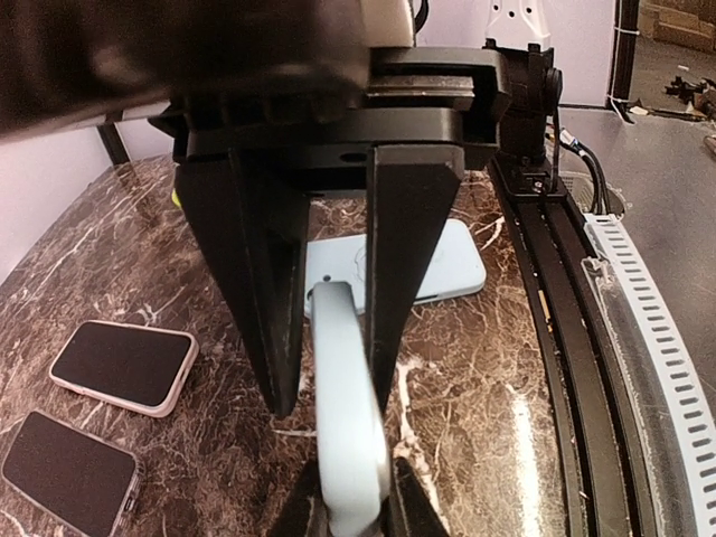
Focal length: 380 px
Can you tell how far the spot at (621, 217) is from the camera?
approx. 330 millimeters
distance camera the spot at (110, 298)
approx. 359 millimeters
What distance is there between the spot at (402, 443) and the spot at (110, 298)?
approx. 332 millimeters
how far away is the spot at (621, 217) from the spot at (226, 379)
approx. 404 millimeters
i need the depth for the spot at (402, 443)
approx. 216 millimeters
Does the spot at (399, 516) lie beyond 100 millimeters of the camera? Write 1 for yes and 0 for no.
0
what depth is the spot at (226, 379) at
approx. 268 millimeters
